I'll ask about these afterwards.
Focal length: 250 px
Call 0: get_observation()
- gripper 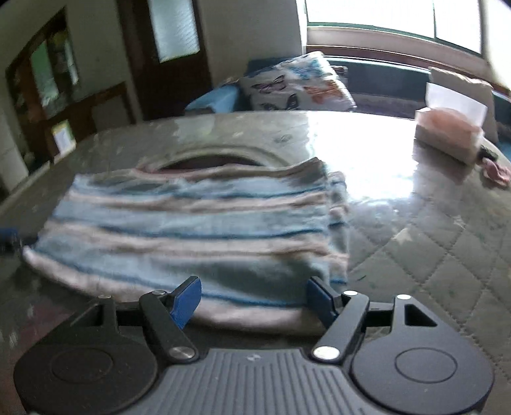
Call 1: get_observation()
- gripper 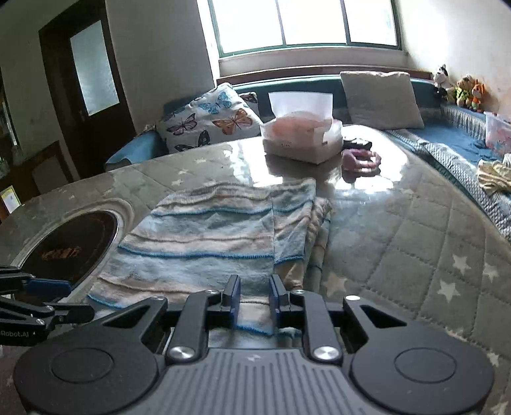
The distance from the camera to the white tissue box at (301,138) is 37.3 cm.
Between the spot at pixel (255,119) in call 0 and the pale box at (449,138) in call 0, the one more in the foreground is the pale box at (449,138) in call 0.
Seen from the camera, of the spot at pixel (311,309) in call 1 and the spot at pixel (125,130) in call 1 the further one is the spot at pixel (125,130) in call 1.
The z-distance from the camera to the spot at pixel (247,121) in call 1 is 149.4 cm.
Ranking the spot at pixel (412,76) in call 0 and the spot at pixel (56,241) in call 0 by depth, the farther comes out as the spot at pixel (412,76) in call 0.
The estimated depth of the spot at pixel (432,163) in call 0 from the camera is 30.3 cm.
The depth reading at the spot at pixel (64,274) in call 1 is 25.3 cm.
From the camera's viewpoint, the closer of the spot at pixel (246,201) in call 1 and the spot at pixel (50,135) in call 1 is the spot at pixel (246,201) in call 1.
